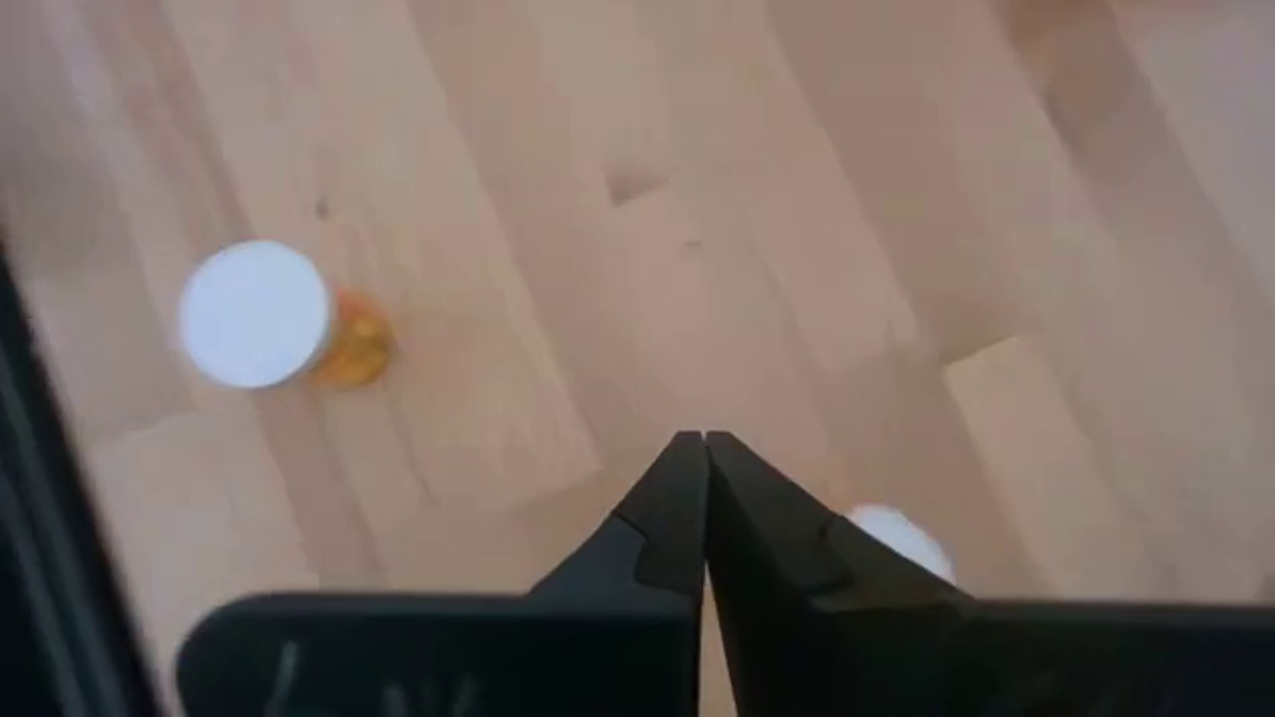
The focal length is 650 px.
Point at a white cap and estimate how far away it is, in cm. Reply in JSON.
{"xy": [254, 317], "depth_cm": 19.7}
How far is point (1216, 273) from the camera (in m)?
0.269
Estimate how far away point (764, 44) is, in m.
0.278
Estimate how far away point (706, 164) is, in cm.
27.2
